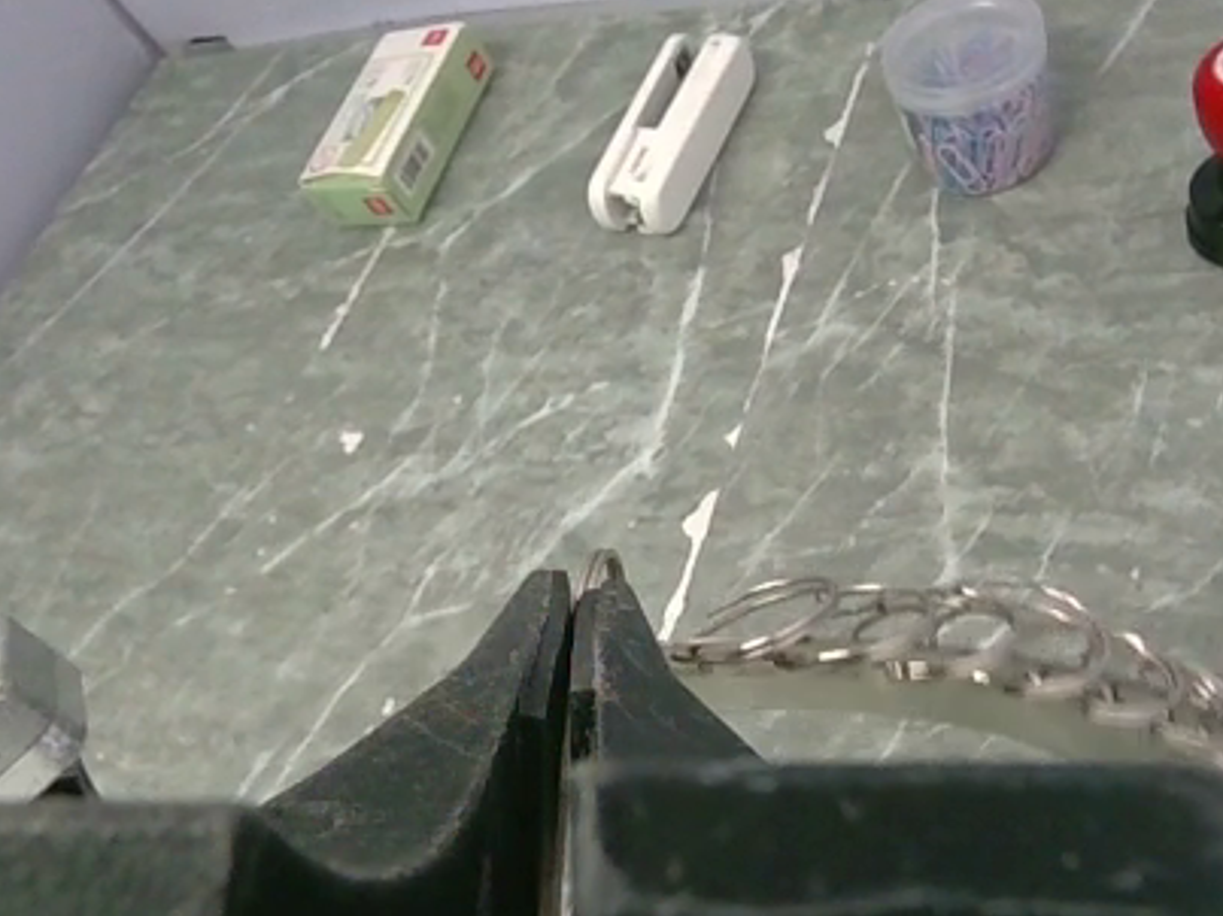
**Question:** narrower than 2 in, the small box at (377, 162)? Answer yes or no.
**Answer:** no

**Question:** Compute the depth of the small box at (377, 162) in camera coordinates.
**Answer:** 22.6 in

